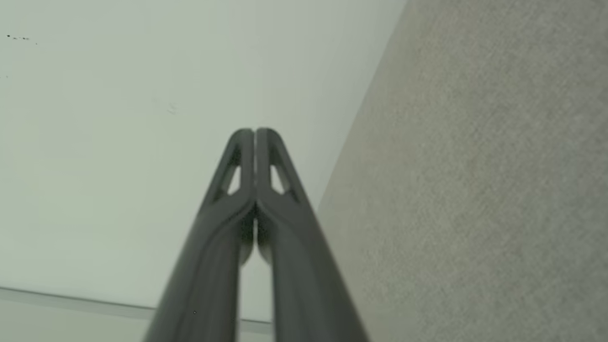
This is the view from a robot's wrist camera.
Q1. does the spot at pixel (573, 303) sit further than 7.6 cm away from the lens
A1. yes

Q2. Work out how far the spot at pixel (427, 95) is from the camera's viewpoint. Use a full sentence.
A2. The camera is separated from the spot at pixel (427, 95) by 31 cm.

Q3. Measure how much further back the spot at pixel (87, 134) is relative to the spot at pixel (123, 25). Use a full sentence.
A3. Subtracting the depth of the spot at pixel (123, 25) from that of the spot at pixel (87, 134) gives 13 cm.

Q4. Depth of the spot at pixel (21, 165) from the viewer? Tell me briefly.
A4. The spot at pixel (21, 165) sits 71 cm from the camera.

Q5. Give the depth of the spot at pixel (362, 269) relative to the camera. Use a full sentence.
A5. In camera coordinates, the spot at pixel (362, 269) has a depth of 39 cm.

